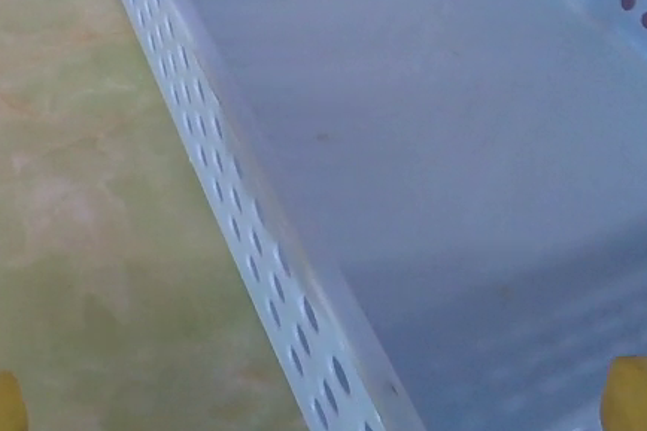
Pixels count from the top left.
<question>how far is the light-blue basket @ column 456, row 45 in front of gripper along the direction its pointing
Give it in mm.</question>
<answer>Approx. 211mm.</answer>
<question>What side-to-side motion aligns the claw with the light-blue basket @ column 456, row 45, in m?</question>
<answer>Estimate: 0.07m to the right.</answer>
